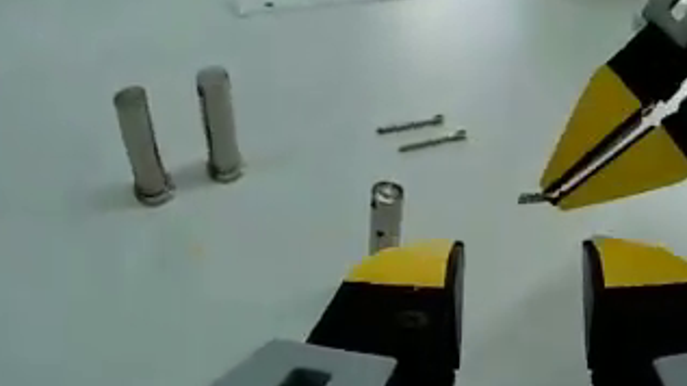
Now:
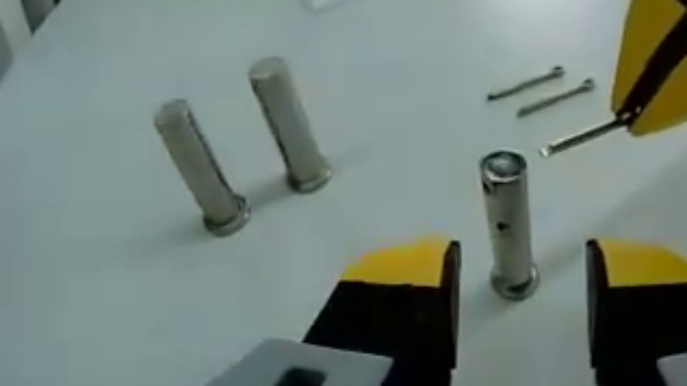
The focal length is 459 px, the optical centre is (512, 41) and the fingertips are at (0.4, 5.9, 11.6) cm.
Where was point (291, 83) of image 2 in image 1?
[232, 91]
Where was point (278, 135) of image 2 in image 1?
[208, 128]
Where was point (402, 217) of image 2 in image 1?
[306, 221]
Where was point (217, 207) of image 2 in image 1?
[149, 181]
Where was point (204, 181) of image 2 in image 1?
[145, 159]
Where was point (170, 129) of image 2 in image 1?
[126, 109]
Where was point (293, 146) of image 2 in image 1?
[220, 141]
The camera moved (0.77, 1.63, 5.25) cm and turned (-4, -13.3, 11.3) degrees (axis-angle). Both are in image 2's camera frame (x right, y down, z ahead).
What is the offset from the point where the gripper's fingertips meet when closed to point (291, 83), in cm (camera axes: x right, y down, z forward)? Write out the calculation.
In image 1: (232, 91)
Lens distortion: too large to triangulate
Depth ~ 18.7 cm
Right of the camera ~ -9.8 cm
Down from the camera ~ 1.9 cm
Offset = (right, down, depth) - fingertips = (-9.8, 1.9, 18.7) - (0.4, 5.9, 11.6) = (-10.2, -4.0, 7.1) cm
Between the fingers? no
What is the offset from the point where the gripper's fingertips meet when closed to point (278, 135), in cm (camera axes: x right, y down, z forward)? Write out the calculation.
In image 1: (208, 128)
Lens distortion: too large to triangulate
Depth ~ 18.8 cm
Right of the camera ~ -10.7 cm
Down from the camera ~ 4.3 cm
Offset = (right, down, depth) - fingertips = (-10.7, 4.3, 18.8) - (0.4, 5.9, 11.6) = (-11.1, -1.6, 7.2) cm
Between the fingers? no
